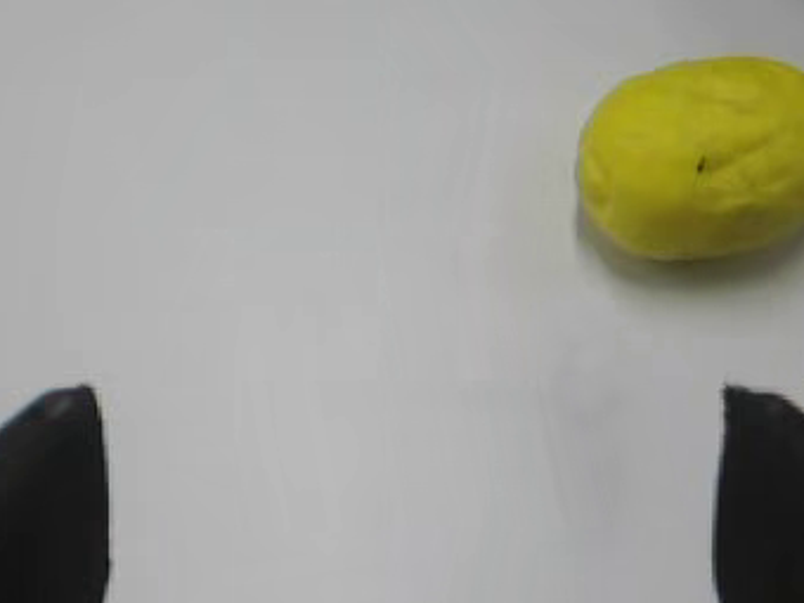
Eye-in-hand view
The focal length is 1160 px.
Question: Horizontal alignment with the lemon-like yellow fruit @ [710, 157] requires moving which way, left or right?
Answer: right

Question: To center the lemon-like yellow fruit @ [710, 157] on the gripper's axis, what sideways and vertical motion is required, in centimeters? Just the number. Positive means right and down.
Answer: (8.9, 4.3)

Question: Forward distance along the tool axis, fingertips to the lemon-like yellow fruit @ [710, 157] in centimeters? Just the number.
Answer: 21.5

